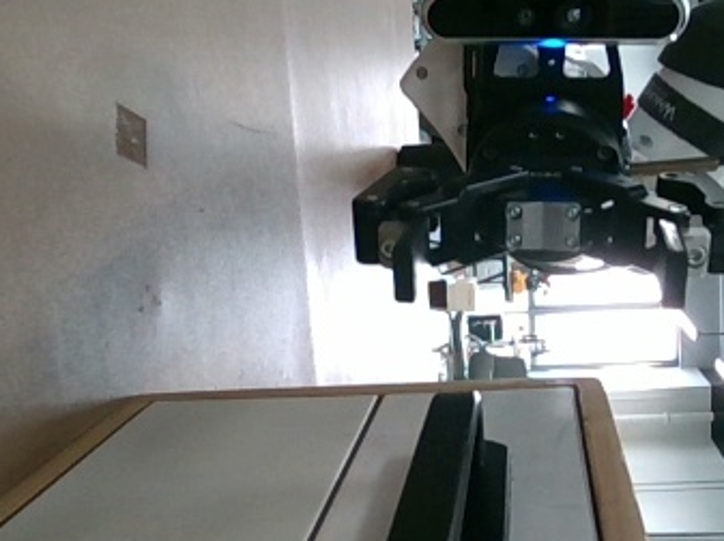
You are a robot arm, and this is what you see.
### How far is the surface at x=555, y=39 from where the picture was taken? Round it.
34 cm

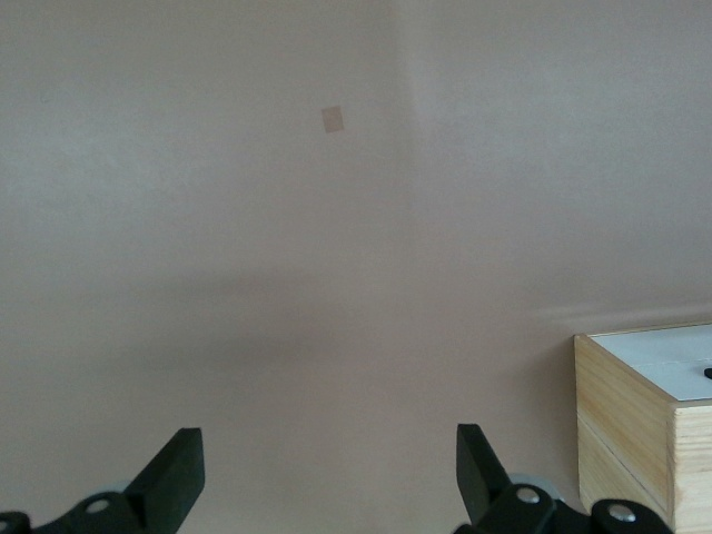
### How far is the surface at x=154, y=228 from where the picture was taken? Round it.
57 cm

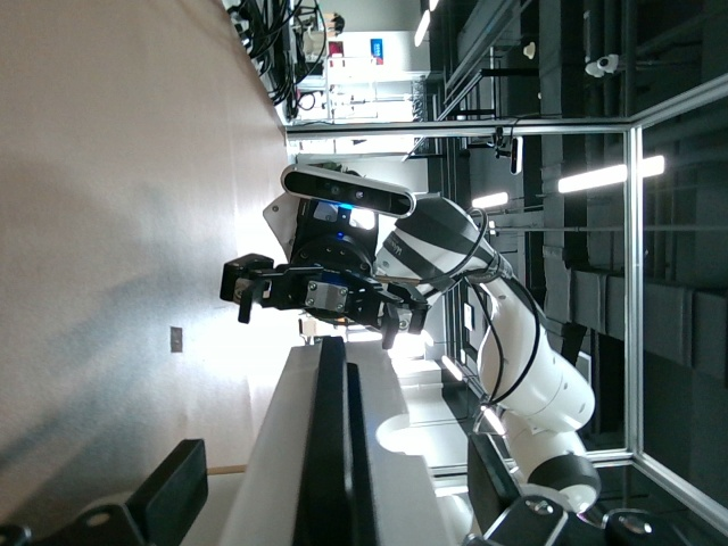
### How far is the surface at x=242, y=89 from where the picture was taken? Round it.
78 cm

